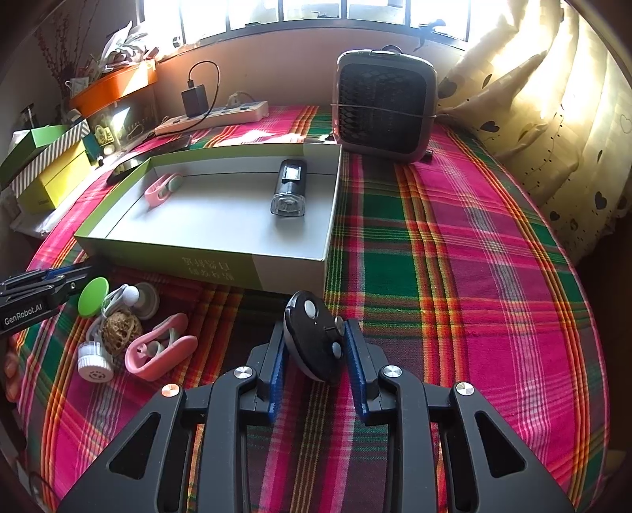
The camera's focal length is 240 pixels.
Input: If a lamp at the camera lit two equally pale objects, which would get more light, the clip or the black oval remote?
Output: the black oval remote
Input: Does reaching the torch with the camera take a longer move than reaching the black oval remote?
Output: yes
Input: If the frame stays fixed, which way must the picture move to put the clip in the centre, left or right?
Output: right
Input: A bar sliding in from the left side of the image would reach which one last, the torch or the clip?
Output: the torch
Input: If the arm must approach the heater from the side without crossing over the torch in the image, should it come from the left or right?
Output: right
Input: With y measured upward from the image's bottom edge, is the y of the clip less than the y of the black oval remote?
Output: no
